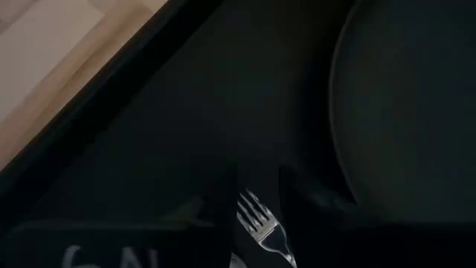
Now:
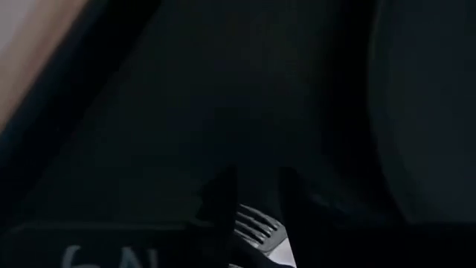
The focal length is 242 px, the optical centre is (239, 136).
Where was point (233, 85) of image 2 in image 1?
[230, 108]
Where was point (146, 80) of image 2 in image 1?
[163, 100]
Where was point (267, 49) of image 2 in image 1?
[255, 84]
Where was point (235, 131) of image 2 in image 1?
[229, 143]
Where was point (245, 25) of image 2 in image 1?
[240, 67]
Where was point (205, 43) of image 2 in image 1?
[211, 77]
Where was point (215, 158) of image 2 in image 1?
[212, 163]
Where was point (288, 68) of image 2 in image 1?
[271, 99]
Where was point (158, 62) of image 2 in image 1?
[174, 87]
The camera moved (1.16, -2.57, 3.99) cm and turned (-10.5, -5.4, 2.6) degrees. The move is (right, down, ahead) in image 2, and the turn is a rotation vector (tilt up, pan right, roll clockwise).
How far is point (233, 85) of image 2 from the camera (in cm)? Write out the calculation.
Match in image 1: (230, 108)
Lens distortion: small
Corrected for the turn = (230, 108) rotated by (10.5, 5.4, -2.6) degrees = (251, 61)
Disparity in y = 61 − 85 = -24 px
Pixels from centre = 61 − 136 = -75 px
Depth = (focal length × move down − pixels from centre × move ahead) ÷ disparity = (242 × (-2.57) − (-75) × 3.99) ÷ (-24) = (-621.94 − (-299.25)) ÷ (-24) = -322.69 ÷ (-24) = 13.4 cm
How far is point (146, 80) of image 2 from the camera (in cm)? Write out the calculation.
Match in image 1: (163, 100)
Lens distortion: small
Corrected for the turn = (163, 100) rotated by (10.5, 5.4, -2.6) degrees = (182, 58)
Disparity in x = 182 − 146 = 36 px
Pixels from centre = 182 − 239 = -57 px
Depth = (focal length × move right − pixels from centre × move ahead) ÷ disparity = (242 × 1.16 − (-57) × 3.99) ÷ 36 = (280.72 − (-227.43)) ÷ 36 = 508.15 ÷ 36 = 14.1 cm
